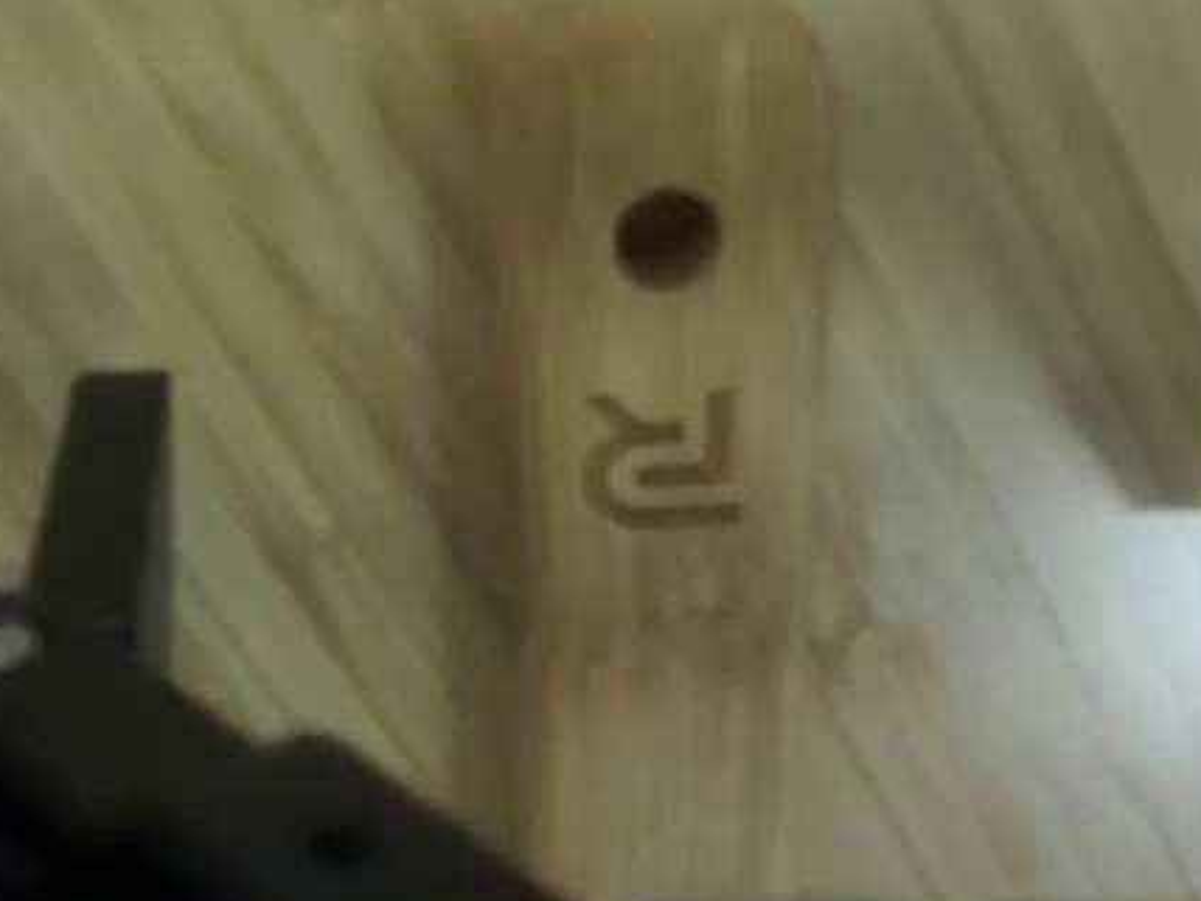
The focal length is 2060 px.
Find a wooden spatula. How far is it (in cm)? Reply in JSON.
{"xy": [658, 88], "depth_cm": 14.7}
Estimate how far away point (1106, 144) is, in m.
0.16
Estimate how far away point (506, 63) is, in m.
0.16
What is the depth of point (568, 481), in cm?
15.9
